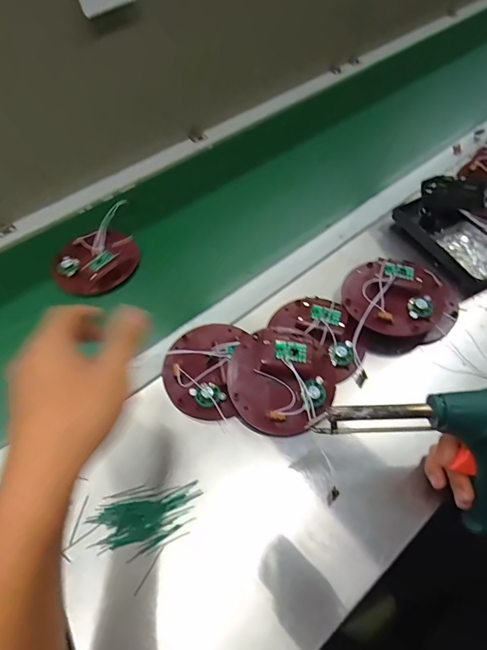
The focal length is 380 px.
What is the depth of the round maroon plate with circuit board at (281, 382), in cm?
42.0
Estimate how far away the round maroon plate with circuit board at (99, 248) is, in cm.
55.5
